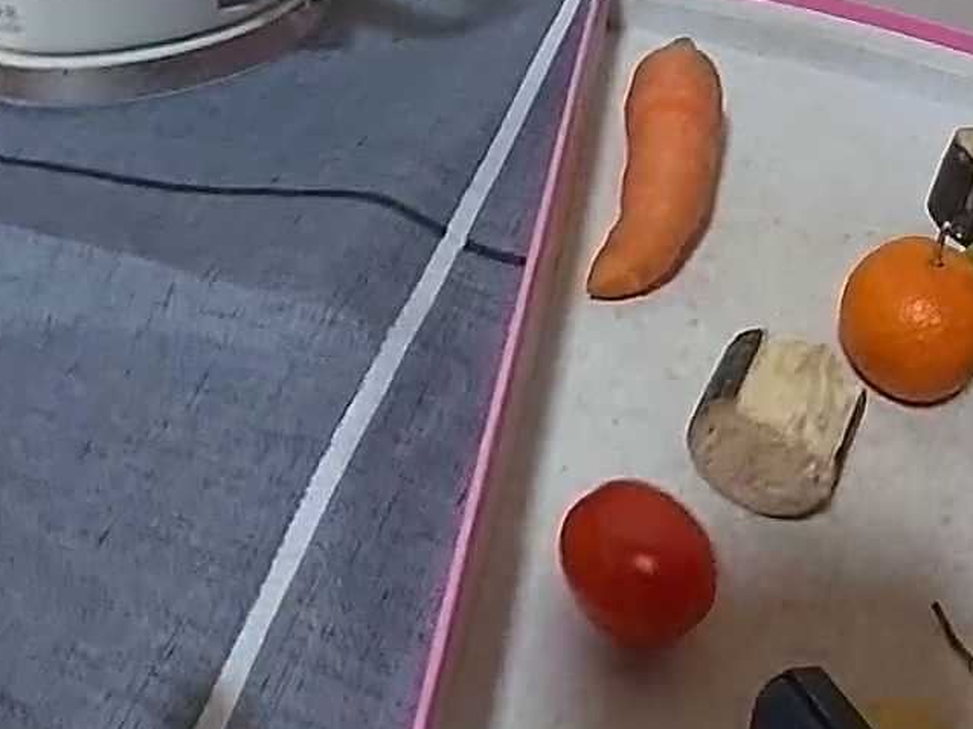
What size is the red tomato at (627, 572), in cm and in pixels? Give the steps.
Physical size ≈ 2.6 cm
Edges: (584, 616), (688, 511)
Apparent size = √((688 − 584)² + (616 − 511)²) = 148 px
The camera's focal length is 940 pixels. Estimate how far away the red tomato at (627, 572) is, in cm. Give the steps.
Depth = focal length × physical size / apparent size = 940 × 2.6 / 148 = 16.5 cm
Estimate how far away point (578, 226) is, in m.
0.244
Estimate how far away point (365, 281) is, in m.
0.223
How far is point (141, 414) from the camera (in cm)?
20.5
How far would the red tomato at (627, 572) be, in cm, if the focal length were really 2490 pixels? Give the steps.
Depth = focal length × physical size / apparent size = 2490 × 2.6 / 148 = 43.7 cm
